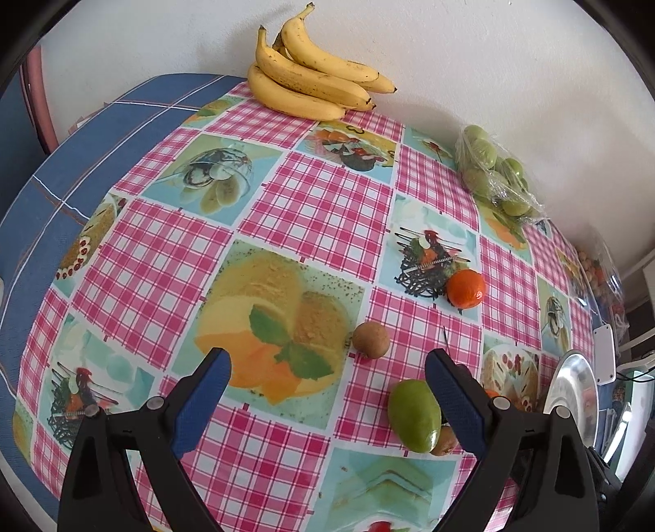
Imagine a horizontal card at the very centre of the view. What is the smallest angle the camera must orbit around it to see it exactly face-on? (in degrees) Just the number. 31
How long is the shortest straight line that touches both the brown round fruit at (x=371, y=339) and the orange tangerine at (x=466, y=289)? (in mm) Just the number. 81
